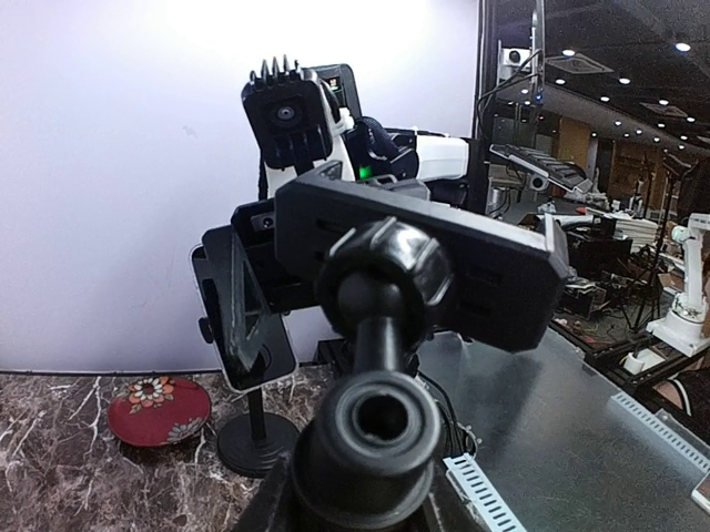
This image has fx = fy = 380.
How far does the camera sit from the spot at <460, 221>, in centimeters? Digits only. 7.8
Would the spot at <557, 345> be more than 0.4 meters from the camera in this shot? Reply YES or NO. YES
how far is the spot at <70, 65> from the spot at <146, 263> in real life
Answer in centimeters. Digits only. 36.2
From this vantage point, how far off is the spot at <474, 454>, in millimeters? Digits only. 451
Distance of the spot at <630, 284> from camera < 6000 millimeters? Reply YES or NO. YES
